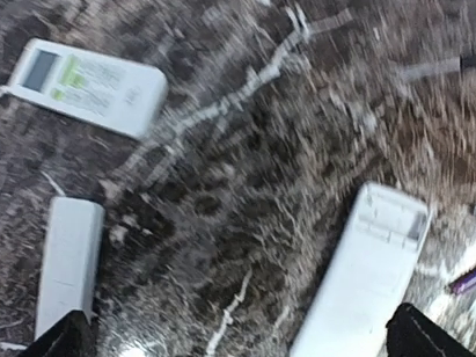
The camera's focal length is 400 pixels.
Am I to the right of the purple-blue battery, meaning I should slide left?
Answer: No
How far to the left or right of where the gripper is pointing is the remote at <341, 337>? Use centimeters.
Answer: Right 6.5 centimeters
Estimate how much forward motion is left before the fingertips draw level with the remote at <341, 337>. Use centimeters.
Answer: ~8.2 centimeters
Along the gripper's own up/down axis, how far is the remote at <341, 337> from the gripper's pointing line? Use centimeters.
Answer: Down 12.5 centimeters
